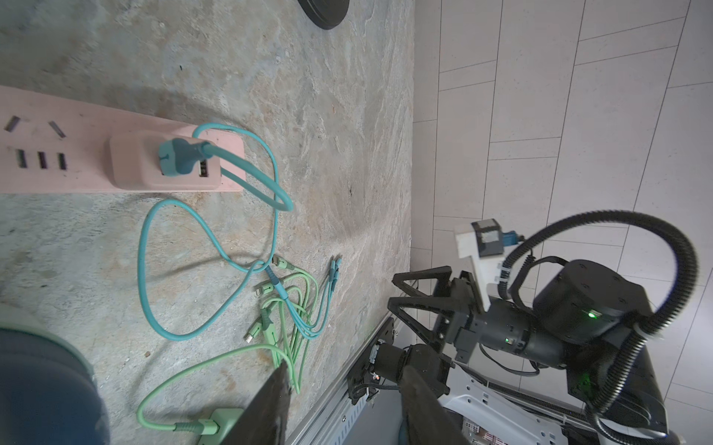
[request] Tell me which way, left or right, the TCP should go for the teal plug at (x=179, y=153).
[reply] Left.
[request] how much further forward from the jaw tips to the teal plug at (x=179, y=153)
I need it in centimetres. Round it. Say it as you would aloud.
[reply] Four centimetres.
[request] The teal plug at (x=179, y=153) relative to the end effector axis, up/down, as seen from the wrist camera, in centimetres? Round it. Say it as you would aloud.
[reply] Up by seven centimetres.
